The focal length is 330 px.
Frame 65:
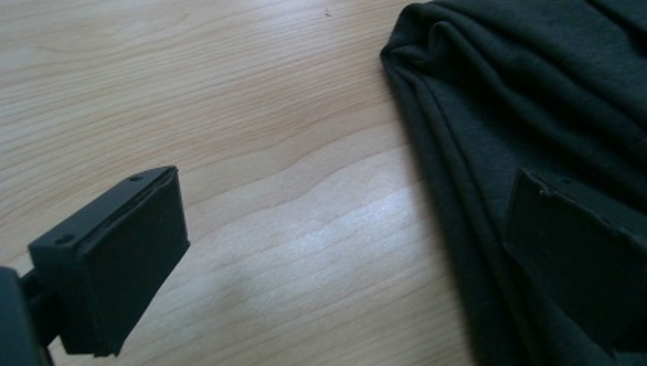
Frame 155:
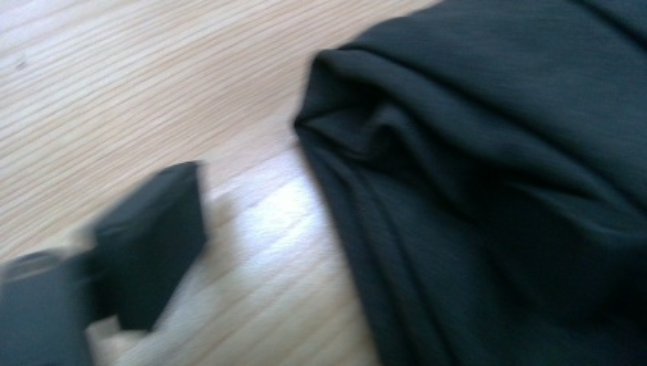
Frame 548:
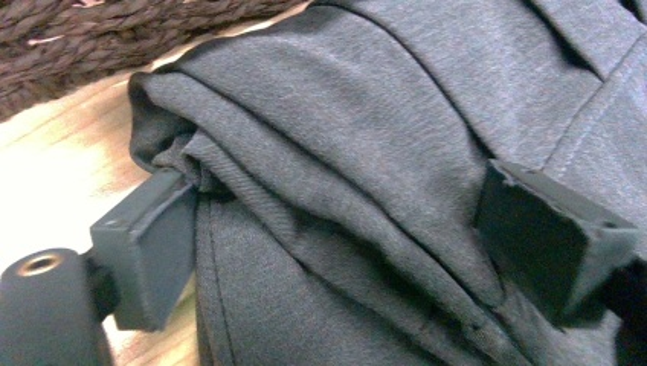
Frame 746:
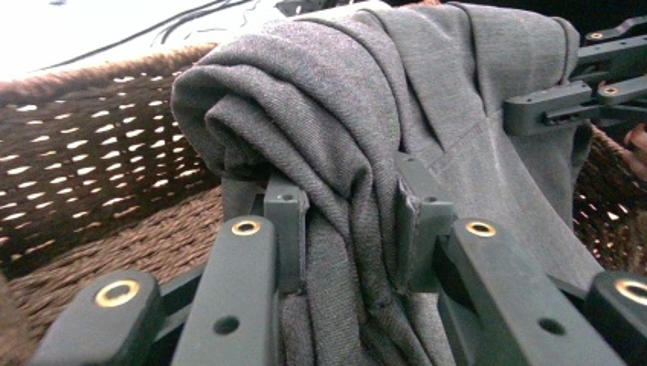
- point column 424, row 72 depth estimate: 164 mm.
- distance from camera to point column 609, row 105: 179 mm.
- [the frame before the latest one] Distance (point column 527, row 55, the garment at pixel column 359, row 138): 89 mm.
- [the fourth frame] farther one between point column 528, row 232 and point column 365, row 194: Point column 528, row 232.
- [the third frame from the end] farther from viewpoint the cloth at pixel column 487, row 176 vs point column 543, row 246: The cloth at pixel column 487, row 176.
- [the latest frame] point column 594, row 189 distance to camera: 278 mm.
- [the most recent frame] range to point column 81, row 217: 205 mm.
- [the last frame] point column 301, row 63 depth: 91 mm.
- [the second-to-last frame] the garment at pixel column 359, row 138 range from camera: 90 mm.
